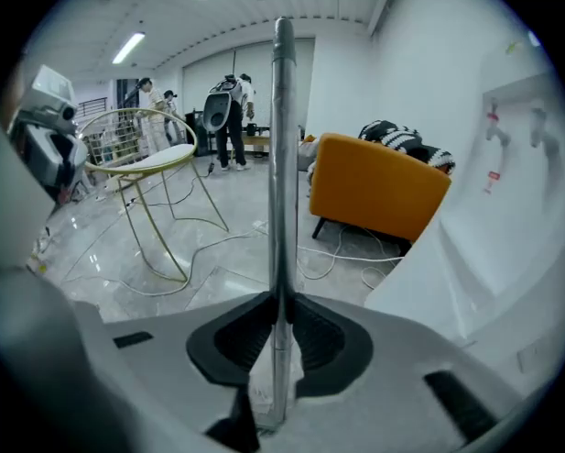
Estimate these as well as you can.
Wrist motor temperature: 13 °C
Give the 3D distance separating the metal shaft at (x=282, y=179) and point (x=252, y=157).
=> 309.9 centimeters
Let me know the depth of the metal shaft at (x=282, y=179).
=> 8.8 centimeters
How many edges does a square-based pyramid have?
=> Eight edges.
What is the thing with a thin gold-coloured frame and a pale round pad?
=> It is a chair with a gold metal frame and a white seat.
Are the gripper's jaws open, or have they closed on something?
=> Closed around a metal rod.
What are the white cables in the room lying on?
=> The white cables are lying on the shiny tiled floor.
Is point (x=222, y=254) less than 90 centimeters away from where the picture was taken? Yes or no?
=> yes
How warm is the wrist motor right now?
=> The wrist motor is at 13 °C.
